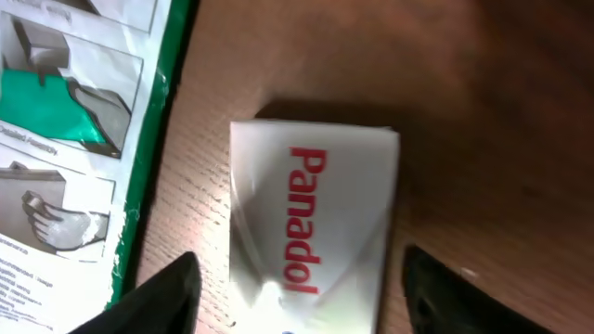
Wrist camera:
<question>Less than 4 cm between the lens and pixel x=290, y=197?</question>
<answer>No</answer>
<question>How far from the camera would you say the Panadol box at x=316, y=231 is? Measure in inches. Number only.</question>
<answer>3.5</answer>
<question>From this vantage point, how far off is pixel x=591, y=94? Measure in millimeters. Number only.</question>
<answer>93</answer>
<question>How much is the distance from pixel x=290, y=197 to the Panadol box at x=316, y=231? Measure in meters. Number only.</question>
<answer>0.013</answer>
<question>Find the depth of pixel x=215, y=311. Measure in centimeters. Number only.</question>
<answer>13.4</answer>
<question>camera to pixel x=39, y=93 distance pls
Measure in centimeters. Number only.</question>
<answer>10.9</answer>
